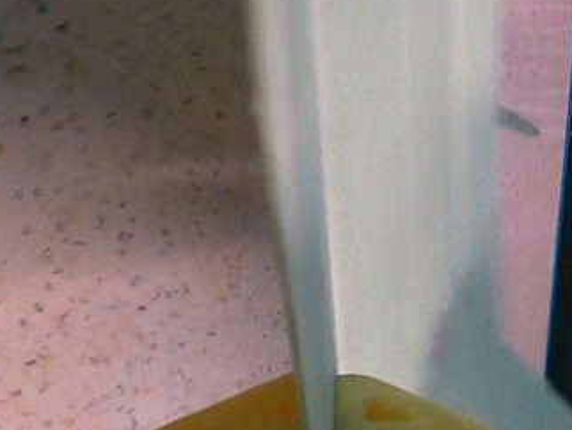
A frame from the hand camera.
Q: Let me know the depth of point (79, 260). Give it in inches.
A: Maybe 6.6 in.
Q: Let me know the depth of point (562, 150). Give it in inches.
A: Maybe 21.5 in.
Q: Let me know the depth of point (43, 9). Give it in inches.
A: Maybe 5.8 in.
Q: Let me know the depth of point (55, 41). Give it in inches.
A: Maybe 6.0 in.
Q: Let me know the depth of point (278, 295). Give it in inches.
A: Maybe 9.4 in.
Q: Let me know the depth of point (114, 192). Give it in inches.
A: Maybe 6.8 in.
